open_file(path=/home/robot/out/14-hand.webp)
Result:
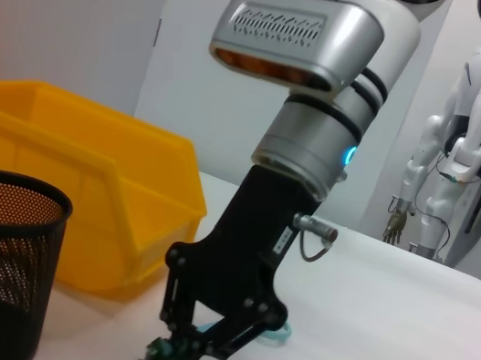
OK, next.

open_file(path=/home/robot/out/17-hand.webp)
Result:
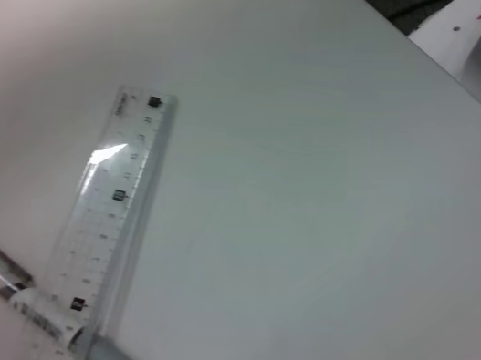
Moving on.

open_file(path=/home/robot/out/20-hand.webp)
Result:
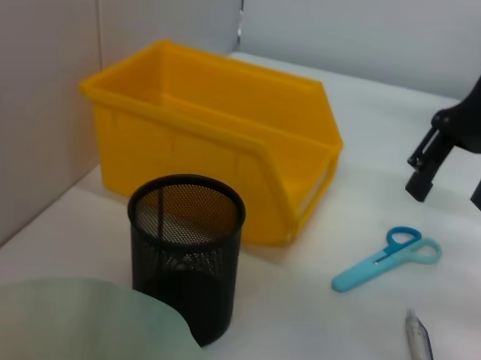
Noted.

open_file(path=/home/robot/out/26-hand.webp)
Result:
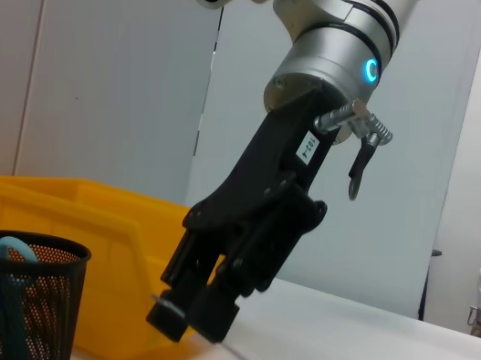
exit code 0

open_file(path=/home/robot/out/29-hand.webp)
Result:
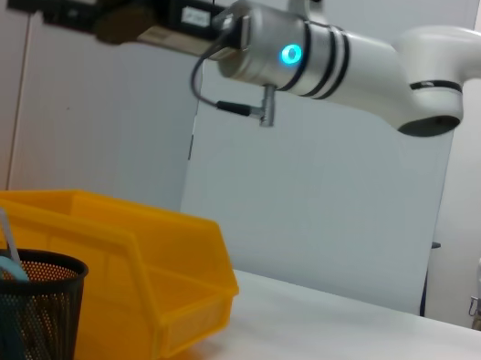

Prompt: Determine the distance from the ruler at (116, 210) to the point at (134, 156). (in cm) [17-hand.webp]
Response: About 2.7 cm.

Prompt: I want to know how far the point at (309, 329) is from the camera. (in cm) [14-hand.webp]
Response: Depth: 51.2 cm.

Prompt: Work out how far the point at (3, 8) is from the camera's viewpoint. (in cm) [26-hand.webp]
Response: About 51.7 cm from the camera.

